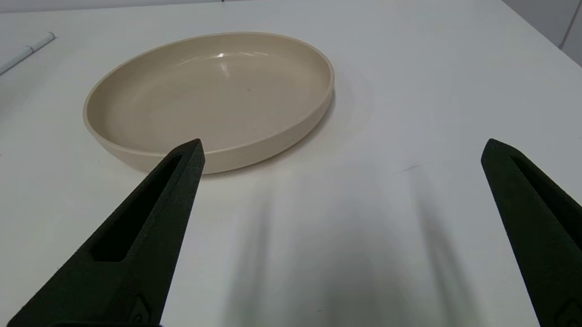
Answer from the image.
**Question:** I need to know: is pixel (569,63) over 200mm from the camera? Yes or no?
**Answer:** yes

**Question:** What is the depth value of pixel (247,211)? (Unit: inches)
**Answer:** ~9.5in

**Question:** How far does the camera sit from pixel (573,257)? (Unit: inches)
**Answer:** ~3.1in

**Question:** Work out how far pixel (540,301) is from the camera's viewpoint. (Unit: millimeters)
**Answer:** ~88mm

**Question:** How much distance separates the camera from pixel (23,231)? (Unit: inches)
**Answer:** ~9.5in

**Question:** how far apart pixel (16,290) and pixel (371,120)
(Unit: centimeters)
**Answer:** ~26.4cm

